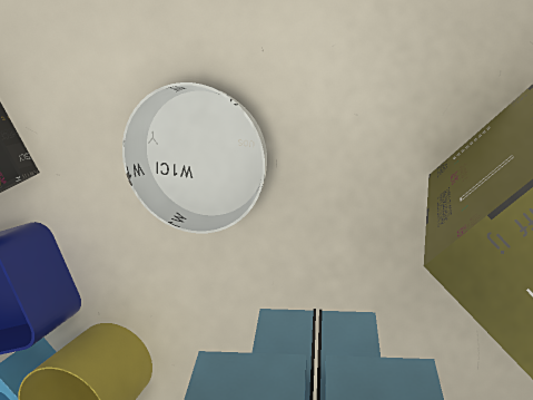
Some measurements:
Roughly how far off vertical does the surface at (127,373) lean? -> About 1 deg.
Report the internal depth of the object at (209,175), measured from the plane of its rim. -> About 2.3 cm.
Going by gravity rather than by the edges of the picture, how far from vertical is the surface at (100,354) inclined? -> About 1 deg.
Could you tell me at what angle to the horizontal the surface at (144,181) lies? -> About 76 deg.
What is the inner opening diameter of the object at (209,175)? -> About 10.7 cm.
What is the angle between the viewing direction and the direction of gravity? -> About 23 deg.
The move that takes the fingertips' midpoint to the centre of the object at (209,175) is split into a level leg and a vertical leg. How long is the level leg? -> About 14.2 cm.
